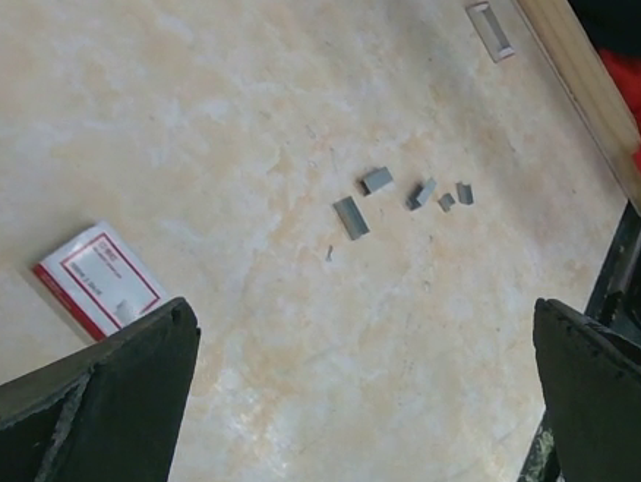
- the point at (268, 413)–the point at (201, 194) distance (millimetres): 133
- deeper object, the point at (493, 204) vs the point at (499, 481): point at (493, 204)
- lens-to-point at (461, 287) distance (millimetres): 467
- excess range of the point at (467, 375) relative to the point at (268, 413) (millimetres): 113
- camera range to the point at (201, 194) (millimetres): 342
- camera range to the point at (310, 438) (millimetres): 337
- est. distance the point at (499, 481) to the point at (310, 438) (millimetres): 181
